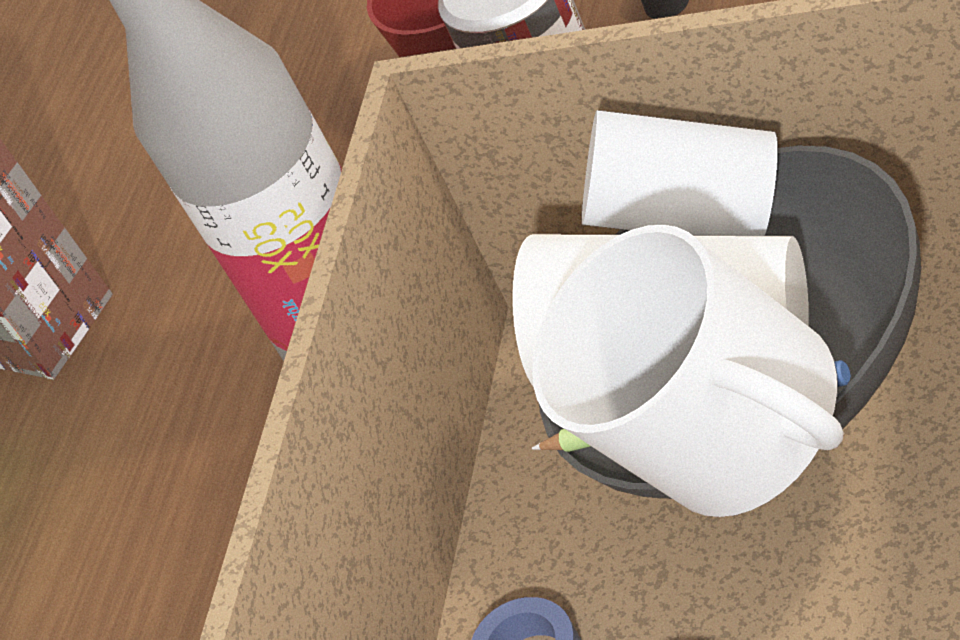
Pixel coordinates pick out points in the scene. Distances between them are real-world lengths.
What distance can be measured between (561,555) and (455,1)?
294mm

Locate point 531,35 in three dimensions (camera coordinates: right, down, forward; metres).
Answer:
(0.026, -0.144, 0.985)

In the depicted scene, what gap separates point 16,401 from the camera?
1.104m

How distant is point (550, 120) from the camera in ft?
2.962

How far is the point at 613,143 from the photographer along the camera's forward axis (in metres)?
0.823

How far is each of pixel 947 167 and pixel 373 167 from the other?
259 millimetres

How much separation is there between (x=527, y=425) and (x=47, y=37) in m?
0.559

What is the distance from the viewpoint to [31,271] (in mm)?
1078

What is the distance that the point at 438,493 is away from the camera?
2.974 feet

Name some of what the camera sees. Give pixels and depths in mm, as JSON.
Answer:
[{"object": "cylinder", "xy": [679, 176], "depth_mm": 821}]

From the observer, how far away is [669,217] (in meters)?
0.829

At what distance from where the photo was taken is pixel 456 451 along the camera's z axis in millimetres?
931

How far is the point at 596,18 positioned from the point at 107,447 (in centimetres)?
37.7

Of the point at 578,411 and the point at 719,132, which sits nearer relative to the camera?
the point at 578,411

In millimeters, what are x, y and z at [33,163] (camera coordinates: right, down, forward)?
(-286, -100, 1250)

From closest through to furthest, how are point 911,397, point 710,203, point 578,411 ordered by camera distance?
point 578,411
point 710,203
point 911,397

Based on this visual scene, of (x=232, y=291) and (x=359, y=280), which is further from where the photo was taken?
(x=232, y=291)

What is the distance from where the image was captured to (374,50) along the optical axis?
1.203 meters
